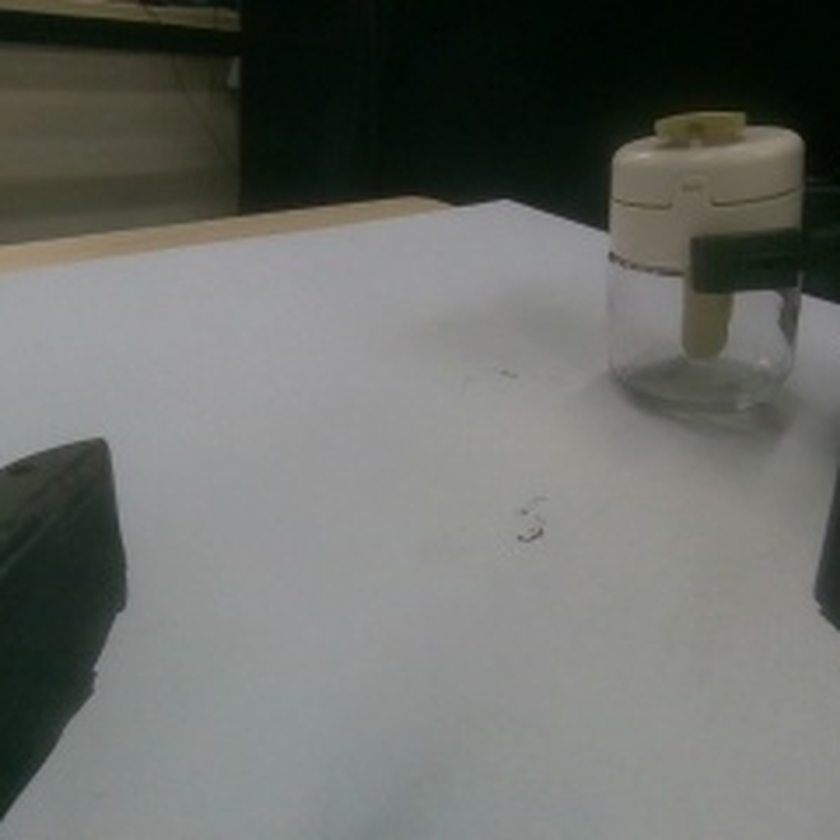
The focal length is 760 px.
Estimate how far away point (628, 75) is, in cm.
84.2
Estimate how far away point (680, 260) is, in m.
0.326
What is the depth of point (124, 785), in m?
0.163
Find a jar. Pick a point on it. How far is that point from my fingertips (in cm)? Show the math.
Where the fingertips would meet: pixel (460, 470), depth ≈ 11.4 cm
Jar: pixel (708, 180), depth ≈ 31.1 cm
Forward = object depth − fingertip depth = 31.1 − 11.4 = 19.7 cm
Right of the fingertips ≈ 11.9 cm
Down from the fingertips ≈ -10.6 cm
Straight-line distance = √(forward² + right² + down²) = √(19.7² + 11.9² + (-10.6)²) = 25.3 cm
